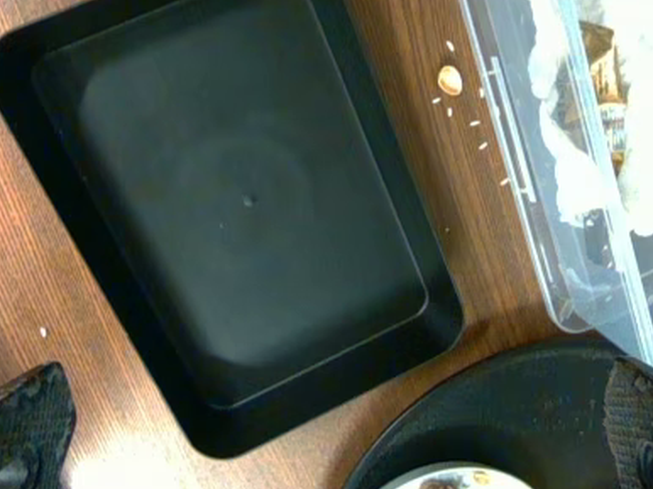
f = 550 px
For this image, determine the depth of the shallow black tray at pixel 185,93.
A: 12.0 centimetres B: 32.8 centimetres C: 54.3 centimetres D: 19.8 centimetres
B: 32.8 centimetres
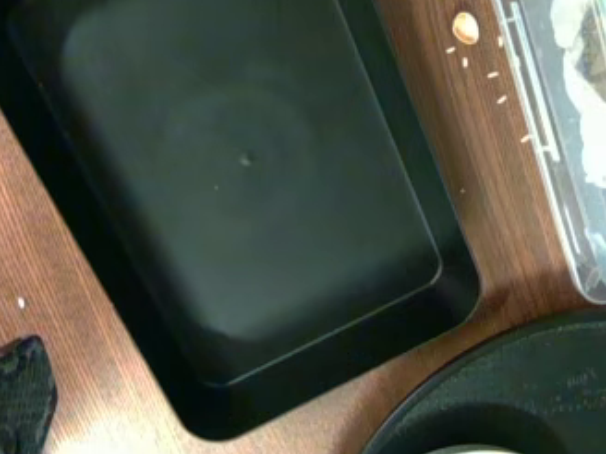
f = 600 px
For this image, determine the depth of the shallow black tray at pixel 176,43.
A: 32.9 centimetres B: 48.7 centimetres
A: 32.9 centimetres
